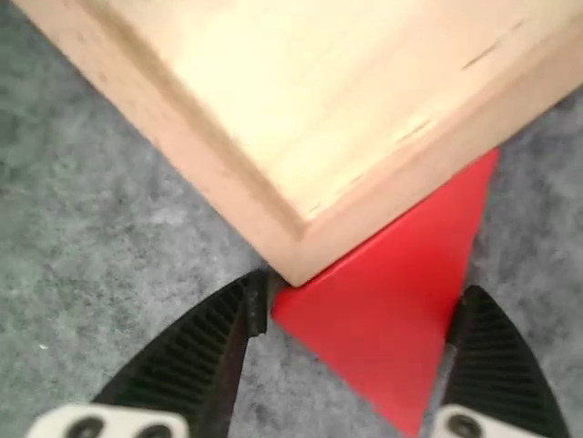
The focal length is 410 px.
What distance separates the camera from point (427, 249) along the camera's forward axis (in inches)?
3.99

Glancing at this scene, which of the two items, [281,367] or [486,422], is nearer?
[486,422]

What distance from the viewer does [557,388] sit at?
5.38 inches

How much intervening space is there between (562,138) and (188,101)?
0.09 metres

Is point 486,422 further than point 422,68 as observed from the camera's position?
No

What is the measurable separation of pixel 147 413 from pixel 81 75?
7.6 centimetres

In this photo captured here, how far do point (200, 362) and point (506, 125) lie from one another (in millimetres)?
86

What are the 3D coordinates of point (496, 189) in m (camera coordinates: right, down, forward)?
(0.051, -0.008, 0.108)

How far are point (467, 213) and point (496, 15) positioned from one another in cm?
4.4

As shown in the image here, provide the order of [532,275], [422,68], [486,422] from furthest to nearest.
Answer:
[532,275]
[422,68]
[486,422]

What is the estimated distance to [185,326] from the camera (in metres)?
0.10

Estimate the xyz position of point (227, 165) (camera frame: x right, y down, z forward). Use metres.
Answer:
(-0.017, -0.013, 0.096)

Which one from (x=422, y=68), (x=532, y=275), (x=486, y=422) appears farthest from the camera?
(x=532, y=275)

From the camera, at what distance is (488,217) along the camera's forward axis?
11.1cm

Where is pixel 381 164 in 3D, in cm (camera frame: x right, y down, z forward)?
(2.0, -1.4, 10.2)

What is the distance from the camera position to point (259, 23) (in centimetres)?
9.0

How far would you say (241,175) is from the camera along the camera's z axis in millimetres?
98

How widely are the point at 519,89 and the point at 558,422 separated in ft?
0.22

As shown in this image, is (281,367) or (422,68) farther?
(281,367)

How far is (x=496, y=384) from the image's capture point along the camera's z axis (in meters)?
0.08

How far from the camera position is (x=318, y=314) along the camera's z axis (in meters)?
0.11

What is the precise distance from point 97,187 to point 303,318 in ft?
0.21

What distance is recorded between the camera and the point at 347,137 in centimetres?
10.0
